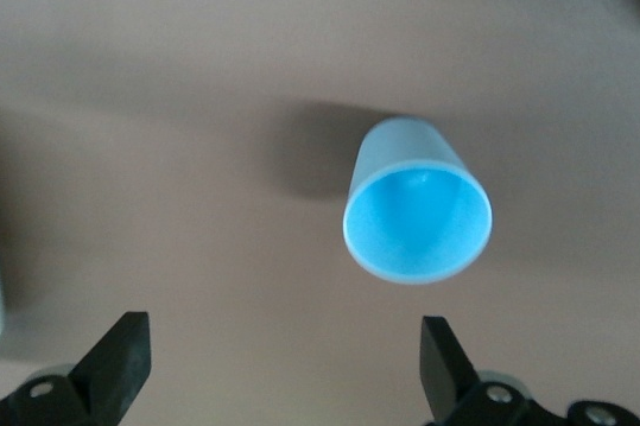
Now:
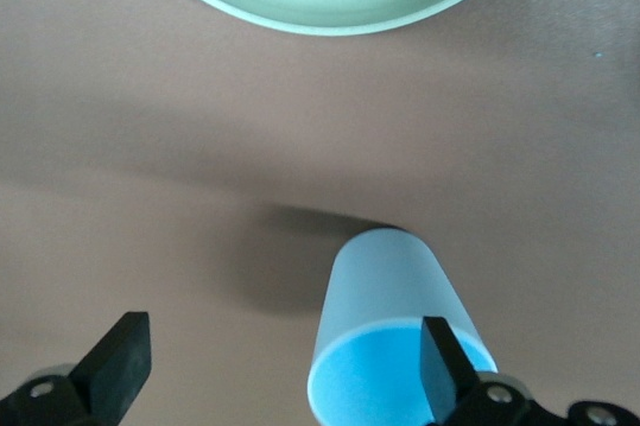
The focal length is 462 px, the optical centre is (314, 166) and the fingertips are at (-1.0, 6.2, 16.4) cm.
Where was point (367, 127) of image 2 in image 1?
[382, 33]
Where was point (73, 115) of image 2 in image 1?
[143, 35]
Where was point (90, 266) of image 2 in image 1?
[159, 169]
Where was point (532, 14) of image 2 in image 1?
out of view
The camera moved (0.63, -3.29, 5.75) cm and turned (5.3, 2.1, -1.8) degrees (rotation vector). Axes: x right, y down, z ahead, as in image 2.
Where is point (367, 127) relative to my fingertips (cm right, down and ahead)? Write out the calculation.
Same point in image 1: (382, 33)
Lens distortion: small
Corrected for the turn = (382, 33) rotated by (-5.3, -2.1, 1.8) degrees = (367, 81)
Parallax in y = 81 - 127 = -46 px
Pixels from centre = 81 - 166 = -85 px
Depth = (focal length × move down - pixels from centre × move ahead) / parallax = (462 × (-3.29) - (-85) × 5.75) / (-46) = (-1519.98 - (-488.75)) / (-46) = -1031.23 / (-46) = 22.4 cm
Right of the camera = (x - centre x) × depth / focal length = (367 - 314) × 22.4 / 462 = 2.6 cm
Down from the camera = (y - centre y) × depth / focal length = (127 - 166) × 22.4 / 462 = -1.9 cm
From the fingertips = (right, down, depth) - fingertips = (2.6, -1.9, 22.4) - (-1.0, 6.2, 16.4) = (3.6, -8.1, 6.0) cm
Between the fingers? no
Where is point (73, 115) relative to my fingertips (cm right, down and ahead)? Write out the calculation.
Same point in image 1: (143, 35)
Lens distortion: small
Corrected for the turn = (143, 35) rotated by (-5.3, -2.1, 1.8) degrees = (131, 73)
Parallax in x = 131 - 73 = 58 px
Pixels from centre = 131 - 314 = -183 px
Depth = (focal length × move right - pixels from centre × move ahead) / parallax = (462 × 0.63 - (-183) × 5.75) / 58 = (291.06 - (-1052.25)) / 58 = 1343.31 / 58 = 23.2 cm
Right of the camera ≈ -12.3 cm
Down from the camera ≈ -2.6 cm
From the fingertips = (right, down, depth) - fingertips = (-12.3, -2.6, 23.2) - (-1.0, 6.2, 16.4) = (-11.3, -8.8, 6.8) cm
Between the fingers? no
